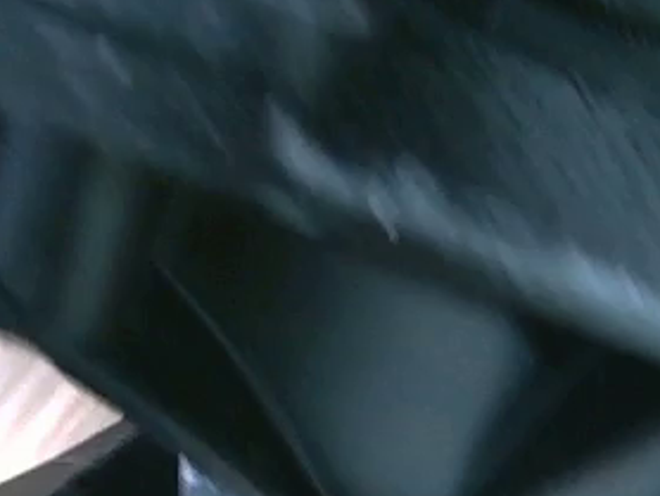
Query: In this image, which is closer: point 288,335 or point 326,91?
Result: Point 326,91
Query: From the camera's point of view, is point 381,366 more than 1 in away?
Result: Yes
Query: Depth to point 630,409, please. (Unit: inches)
Result: 2.7 in
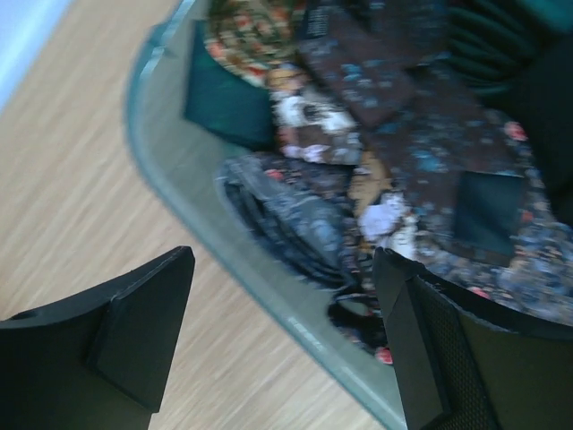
Query: In this image, which is closer: point 231,65 or point 42,150?
Result: Point 231,65
Query: From the camera's point of view, is point 444,398 more than 2 in away?
Result: Yes
Query: Depth to point 277,156, please. (Unit: inches)
Result: 9.9 in
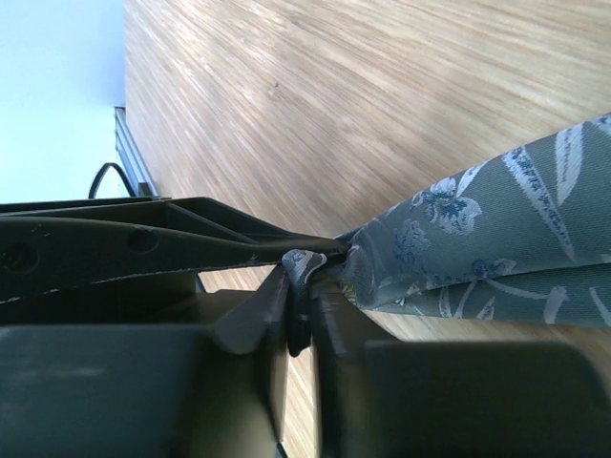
Query: In this image, which is closer: point 507,200 or point 209,156?
Result: Point 507,200
Query: From the camera's point of view, is point 470,18 more than 7 in away?
Result: No
Query: Depth to point 472,29, please. (Unit: inches)
Result: 4.3 in
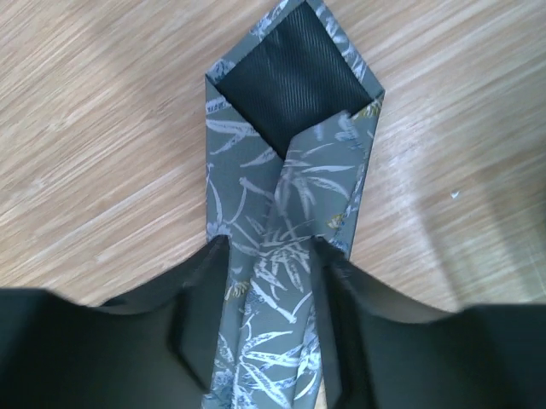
Query: In this image, which is closer: point 68,120 or point 209,328?
Result: Point 209,328
Query: From the camera's point of view, is point 2,109 more than 9 in away?
Result: No
Query: Depth to point 247,377, please. (Unit: inches)
Result: 6.4 in
